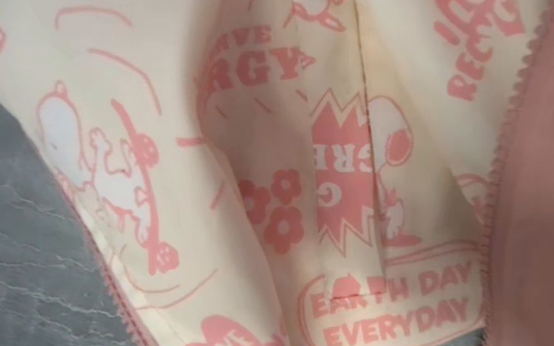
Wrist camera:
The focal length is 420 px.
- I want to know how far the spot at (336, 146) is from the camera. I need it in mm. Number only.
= 160
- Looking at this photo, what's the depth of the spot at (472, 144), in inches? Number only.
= 4.6
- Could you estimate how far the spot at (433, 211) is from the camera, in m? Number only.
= 0.147
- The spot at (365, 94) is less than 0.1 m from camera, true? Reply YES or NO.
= NO
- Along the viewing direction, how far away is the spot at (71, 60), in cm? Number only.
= 12.3
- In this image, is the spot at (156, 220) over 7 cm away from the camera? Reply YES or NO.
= YES
